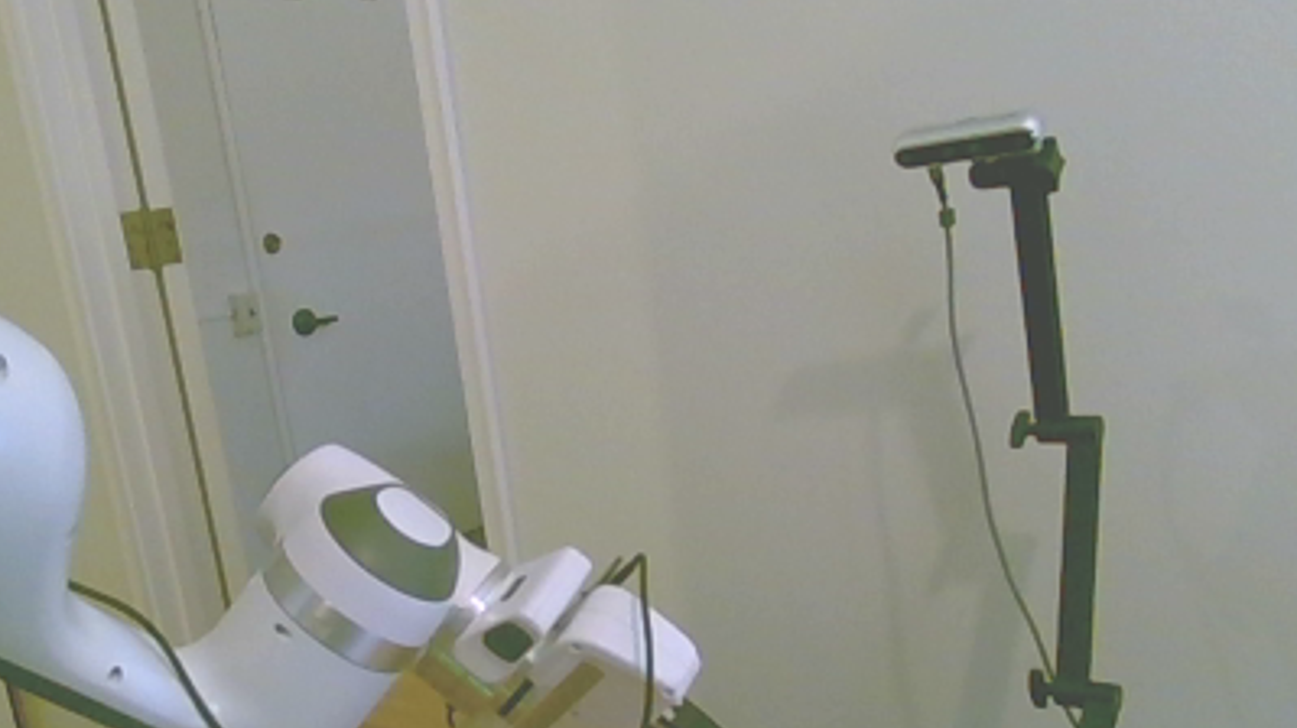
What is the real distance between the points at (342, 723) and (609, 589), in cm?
16.5
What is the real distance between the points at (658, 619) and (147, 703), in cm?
27.5
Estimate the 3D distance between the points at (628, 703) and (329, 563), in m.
0.194
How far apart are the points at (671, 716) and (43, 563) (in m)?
0.354
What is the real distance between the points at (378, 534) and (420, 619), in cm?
4.9
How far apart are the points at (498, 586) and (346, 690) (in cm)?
12.4
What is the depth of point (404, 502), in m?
0.694
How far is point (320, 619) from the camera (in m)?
0.649
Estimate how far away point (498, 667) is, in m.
0.733
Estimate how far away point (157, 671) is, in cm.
63.9
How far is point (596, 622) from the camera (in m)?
0.705
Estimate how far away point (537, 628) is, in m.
0.703
